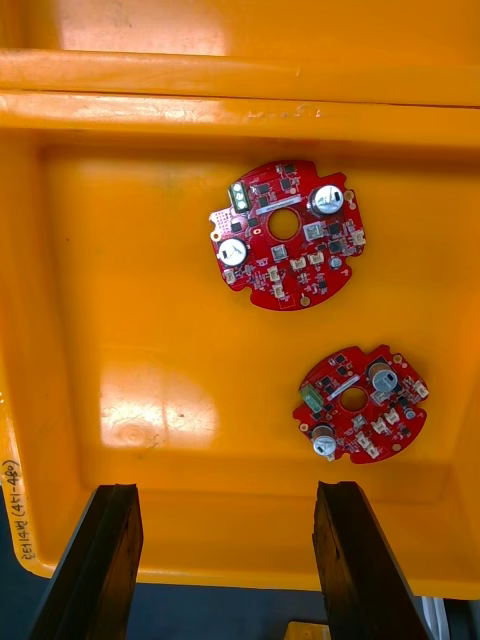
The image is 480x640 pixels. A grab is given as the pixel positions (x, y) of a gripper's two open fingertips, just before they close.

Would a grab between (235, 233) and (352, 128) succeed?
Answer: No

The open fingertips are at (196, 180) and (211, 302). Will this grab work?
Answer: No

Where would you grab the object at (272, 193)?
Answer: [[216, 186], [367, 180]]

